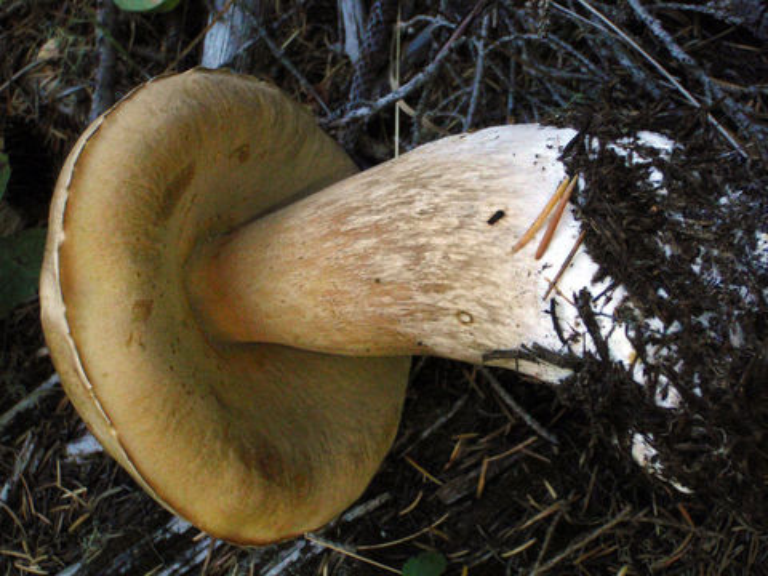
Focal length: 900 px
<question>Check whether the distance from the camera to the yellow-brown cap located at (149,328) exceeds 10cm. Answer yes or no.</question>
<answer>Yes.</answer>
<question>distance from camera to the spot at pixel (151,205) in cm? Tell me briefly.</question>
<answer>Depth: 23.3cm.</answer>
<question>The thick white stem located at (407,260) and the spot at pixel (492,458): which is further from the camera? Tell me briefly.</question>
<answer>Looks like the spot at pixel (492,458).</answer>
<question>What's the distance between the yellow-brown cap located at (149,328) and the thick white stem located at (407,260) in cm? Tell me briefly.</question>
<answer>Close to 6.9cm.</answer>
